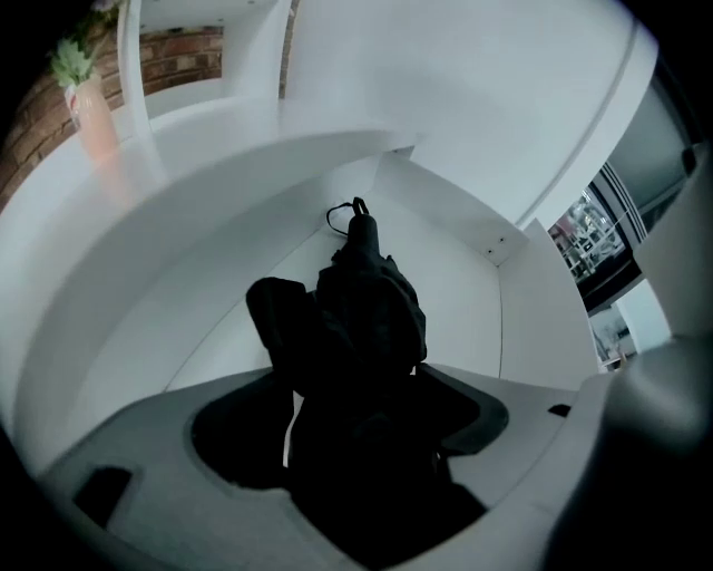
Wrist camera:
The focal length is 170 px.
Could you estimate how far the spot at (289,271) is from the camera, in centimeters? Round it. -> 18 centimeters.
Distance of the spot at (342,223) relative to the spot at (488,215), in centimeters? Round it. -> 24 centimeters.
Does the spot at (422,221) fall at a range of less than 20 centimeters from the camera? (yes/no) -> No.
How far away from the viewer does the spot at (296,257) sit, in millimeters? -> 194 millimeters.
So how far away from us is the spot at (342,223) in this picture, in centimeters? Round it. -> 24 centimeters.
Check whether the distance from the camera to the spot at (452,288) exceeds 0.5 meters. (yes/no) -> No.
